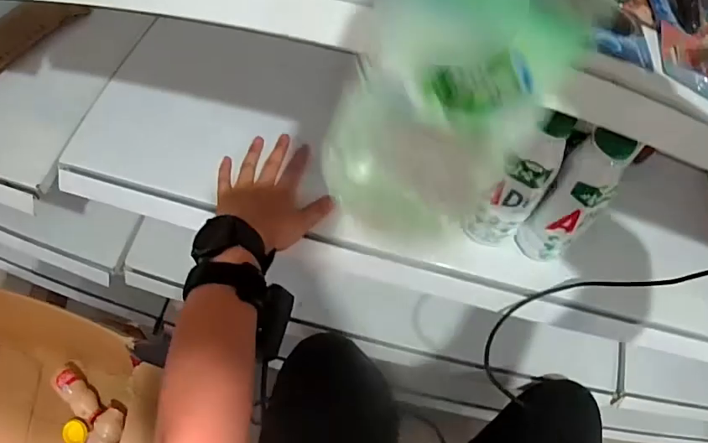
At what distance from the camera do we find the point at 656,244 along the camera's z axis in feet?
1.92

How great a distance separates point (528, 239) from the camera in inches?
21.55

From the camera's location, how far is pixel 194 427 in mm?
304

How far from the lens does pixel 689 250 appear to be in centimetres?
58.9

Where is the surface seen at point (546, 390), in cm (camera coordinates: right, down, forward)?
(31.4, 27.7, 77.2)

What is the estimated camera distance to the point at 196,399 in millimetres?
320

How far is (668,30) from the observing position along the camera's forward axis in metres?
0.32

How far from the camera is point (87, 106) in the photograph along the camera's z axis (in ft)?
1.99

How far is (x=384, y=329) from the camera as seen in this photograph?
2.646ft

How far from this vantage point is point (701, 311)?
1.777 feet

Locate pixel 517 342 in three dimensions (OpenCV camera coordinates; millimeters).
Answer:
(264, 196, 790)
